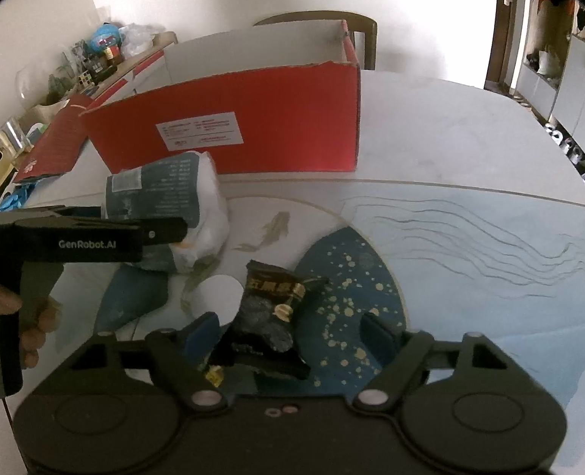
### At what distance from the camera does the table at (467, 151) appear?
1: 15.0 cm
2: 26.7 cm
2

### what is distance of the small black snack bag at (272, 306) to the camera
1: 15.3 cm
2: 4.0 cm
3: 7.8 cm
1

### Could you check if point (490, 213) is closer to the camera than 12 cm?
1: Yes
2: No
2

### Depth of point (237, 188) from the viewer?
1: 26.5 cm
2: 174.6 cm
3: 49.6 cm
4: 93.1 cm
1

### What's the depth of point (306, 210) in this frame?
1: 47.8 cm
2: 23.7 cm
2

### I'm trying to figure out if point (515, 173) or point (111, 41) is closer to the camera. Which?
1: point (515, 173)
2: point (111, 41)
1

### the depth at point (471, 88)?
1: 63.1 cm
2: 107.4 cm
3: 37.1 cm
3

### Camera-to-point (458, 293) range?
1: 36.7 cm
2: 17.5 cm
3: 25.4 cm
2

